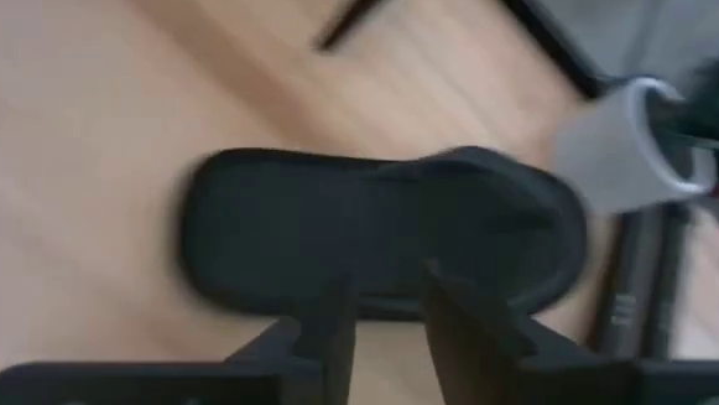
* **direct distance the spot at pixel [521, 186]–the black slide near [371, 232] (cm):** 8.8
* **direct distance the spot at pixel [618, 182]–the spot at pixel [530, 51] (cm):** 15.2
* **additional distance the spot at pixel [618, 182] beyond the spot at pixel [107, 170] (cm):** 12.1
